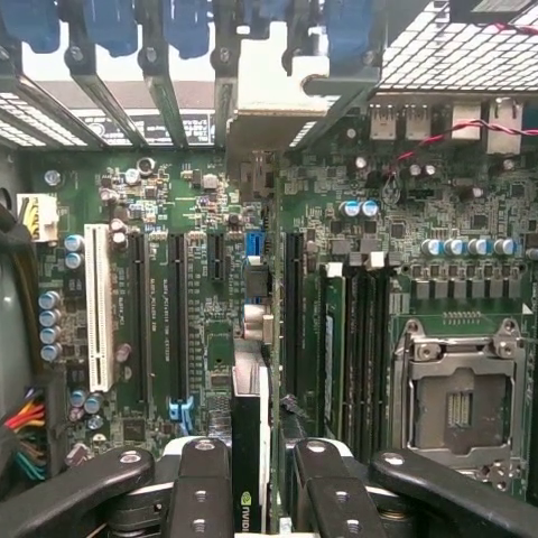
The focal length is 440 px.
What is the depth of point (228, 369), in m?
0.242
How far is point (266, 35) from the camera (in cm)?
12.2
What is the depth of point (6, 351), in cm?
21.3
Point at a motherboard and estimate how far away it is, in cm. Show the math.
Pixel: (406, 260)
Edges: (39, 264), (535, 315)
Apparent size = sqrt((535 - 39)^2 + (315 - 264)^2) = 499 px
Actual size: about 27.4 cm
Depth = focal length * actual size / apparent size = 440 * 27.4 / 499 = 24.2 cm
